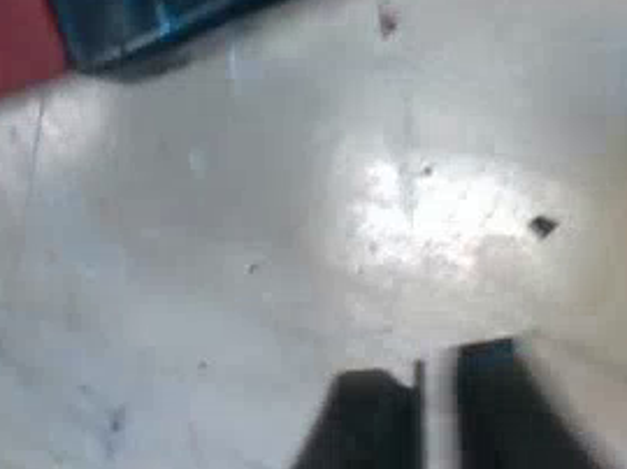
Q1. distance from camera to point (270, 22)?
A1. 216 mm

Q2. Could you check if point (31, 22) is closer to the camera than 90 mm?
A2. no

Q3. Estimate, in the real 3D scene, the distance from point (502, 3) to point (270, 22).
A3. 37 mm

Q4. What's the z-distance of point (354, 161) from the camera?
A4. 217 mm

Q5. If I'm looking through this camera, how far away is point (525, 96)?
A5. 205 mm

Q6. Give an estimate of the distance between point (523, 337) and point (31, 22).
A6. 86 mm

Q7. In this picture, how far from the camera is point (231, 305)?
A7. 230 mm

